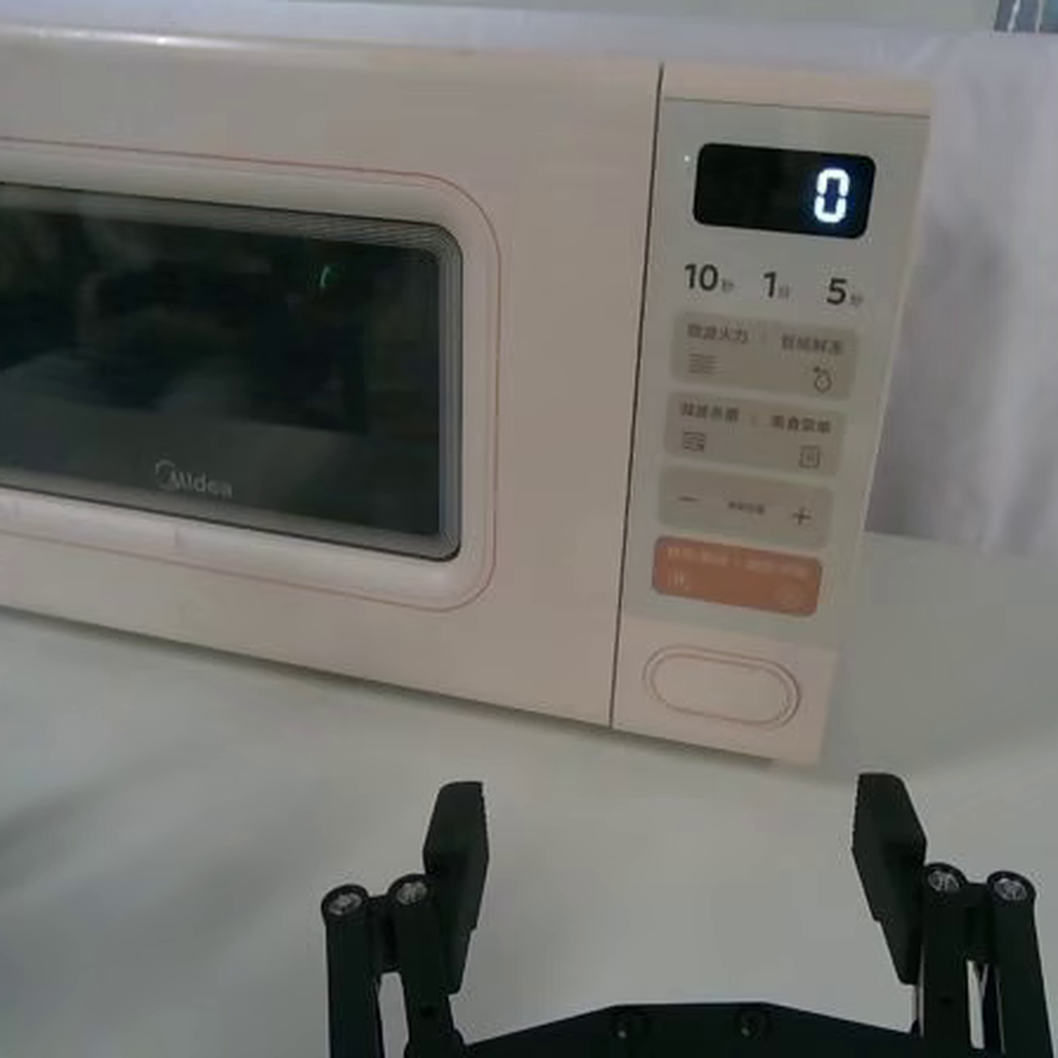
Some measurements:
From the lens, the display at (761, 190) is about 28.0 centimetres away.
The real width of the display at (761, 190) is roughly 2.3 centimetres.
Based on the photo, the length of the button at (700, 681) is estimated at 5.7 centimetres.
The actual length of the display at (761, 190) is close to 5.1 centimetres.
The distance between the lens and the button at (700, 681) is 34.7 centimetres.
